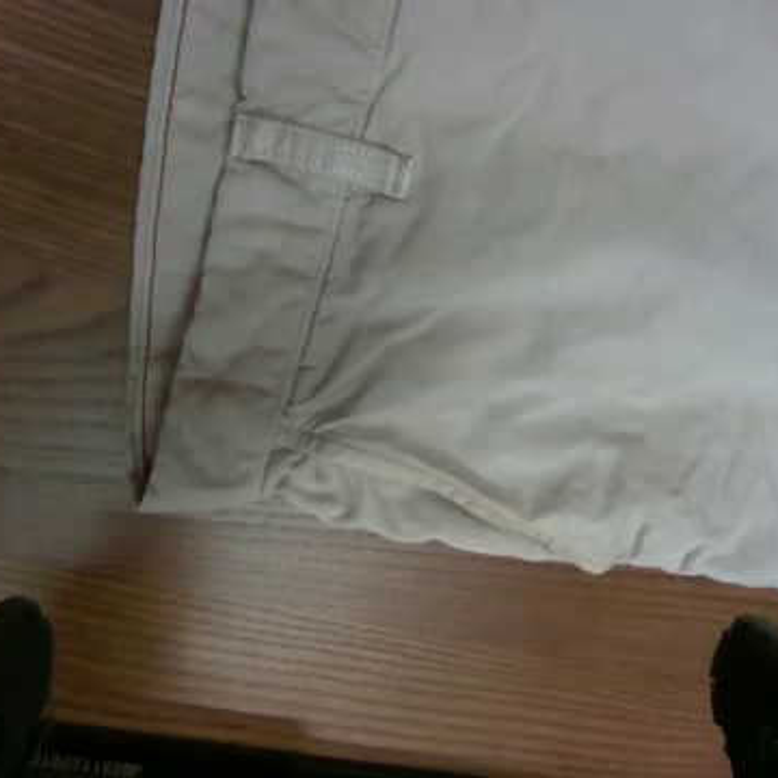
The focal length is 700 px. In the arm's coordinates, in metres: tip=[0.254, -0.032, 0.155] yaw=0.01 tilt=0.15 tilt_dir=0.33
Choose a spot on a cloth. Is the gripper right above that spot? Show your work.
Cloth: pixel (604, 299)
Where the gripper would land: (323, 309)
Error right in the picture ≈ 0.099 m
Error up in the picture ≈ 0.000 m
Picture right, in the arm's axes = (cos(yaw), sin(yaw)) = (cos(0.01), sin(0.01)) = (1.000, 0.010)
Picture up, in the arm's axes = (-sin(yaw), cos(yaw)) = (-0.010, 1.000)
Move = error right × picture right + error up × picture up = 0.099 × (1.000, 0.010) + 0.000 × (-0.010, 1.000) = (0.099, 0.001) m
Target = tip + move = (0.254, -0.032) + (0.099, 0.001) = (0.353, -0.031) m
Distance to move = √(0.099² + 0.001²) = 0.099 m
Lined up (within 0.02 m)? 0.099 ≥ 0.02, so no
